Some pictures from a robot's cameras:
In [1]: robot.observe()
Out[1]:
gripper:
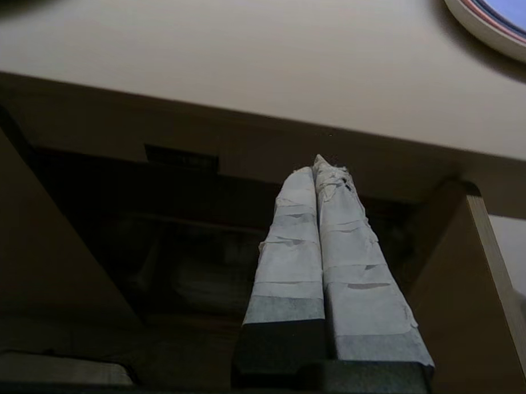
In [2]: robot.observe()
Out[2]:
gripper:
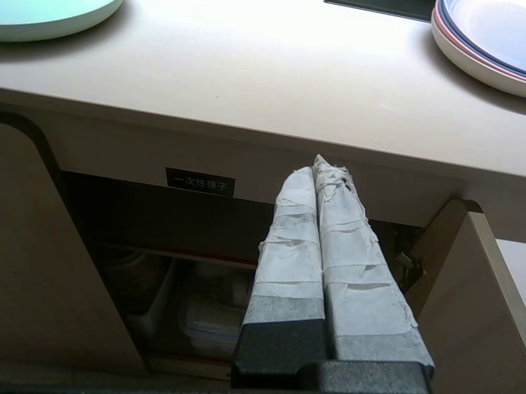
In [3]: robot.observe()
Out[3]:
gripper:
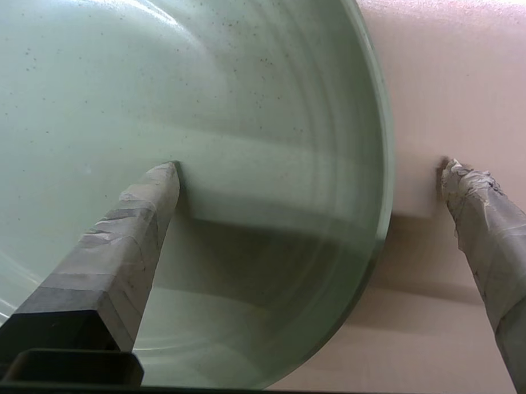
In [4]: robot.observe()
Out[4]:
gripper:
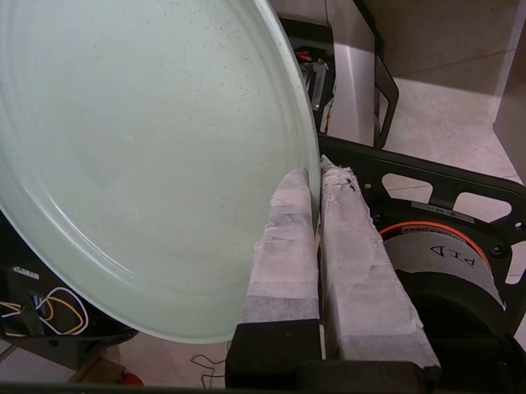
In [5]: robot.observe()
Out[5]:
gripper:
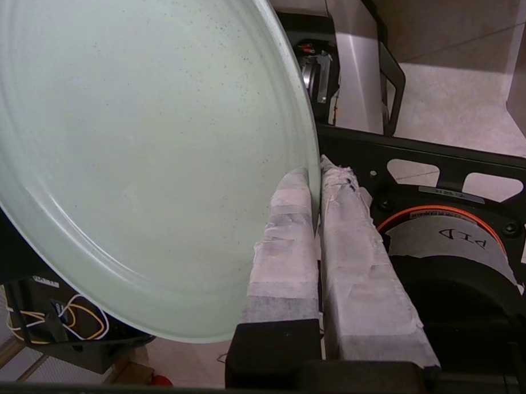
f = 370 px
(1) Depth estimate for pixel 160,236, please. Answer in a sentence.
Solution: The depth is 0.209 meters.
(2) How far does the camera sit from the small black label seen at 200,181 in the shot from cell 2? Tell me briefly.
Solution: Looks like 0.357 meters.
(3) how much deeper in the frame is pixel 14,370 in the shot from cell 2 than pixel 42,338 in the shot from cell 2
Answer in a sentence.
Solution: It's 0.139 meters farther away.
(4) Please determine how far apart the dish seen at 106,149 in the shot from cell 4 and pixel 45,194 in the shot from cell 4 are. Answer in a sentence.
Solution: The distance is about 0.055 meters.
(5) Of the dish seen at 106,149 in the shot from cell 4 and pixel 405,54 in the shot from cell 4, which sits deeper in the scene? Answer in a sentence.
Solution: Pixel 405,54 in the shot from cell 4 is further away.
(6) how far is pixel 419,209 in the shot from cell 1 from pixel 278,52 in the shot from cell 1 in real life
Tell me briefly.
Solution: Roughly 0.203 meters in a straight line.
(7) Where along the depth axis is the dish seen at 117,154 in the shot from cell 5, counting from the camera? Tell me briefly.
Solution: Maybe 0.196 meters.
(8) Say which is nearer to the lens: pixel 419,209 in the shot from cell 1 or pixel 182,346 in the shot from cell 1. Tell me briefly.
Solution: Should be pixel 419,209 in the shot from cell 1.
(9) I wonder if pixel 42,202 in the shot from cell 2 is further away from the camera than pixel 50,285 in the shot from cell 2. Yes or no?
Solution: no
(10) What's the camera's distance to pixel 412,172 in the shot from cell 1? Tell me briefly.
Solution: 0.310 meters.
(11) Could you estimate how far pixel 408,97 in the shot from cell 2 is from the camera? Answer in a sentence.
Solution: Its depth is about 0.350 meters.
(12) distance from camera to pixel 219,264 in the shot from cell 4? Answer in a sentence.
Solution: It's 0.199 meters away.
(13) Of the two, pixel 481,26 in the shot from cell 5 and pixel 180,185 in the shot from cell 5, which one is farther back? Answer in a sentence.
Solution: That's pixel 481,26 in the shot from cell 5.
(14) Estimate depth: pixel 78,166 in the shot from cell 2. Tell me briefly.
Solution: 0.363 meters.
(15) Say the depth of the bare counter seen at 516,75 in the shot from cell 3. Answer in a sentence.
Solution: It's roughly 0.106 meters from the lens.
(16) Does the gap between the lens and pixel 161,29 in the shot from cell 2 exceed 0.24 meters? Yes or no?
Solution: yes
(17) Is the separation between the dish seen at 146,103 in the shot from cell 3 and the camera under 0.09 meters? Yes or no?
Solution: no
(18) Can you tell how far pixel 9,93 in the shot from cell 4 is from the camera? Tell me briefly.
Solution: 0.196 meters, roughly.
